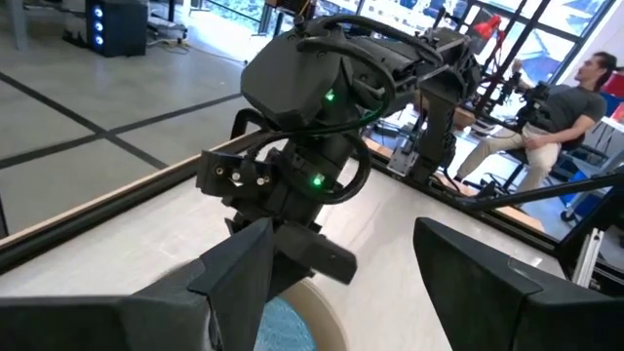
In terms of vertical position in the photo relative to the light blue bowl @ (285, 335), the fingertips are further up.
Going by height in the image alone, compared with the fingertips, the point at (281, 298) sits lower.
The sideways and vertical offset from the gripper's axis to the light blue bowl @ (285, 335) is 3.5 cm left and 15.7 cm down.
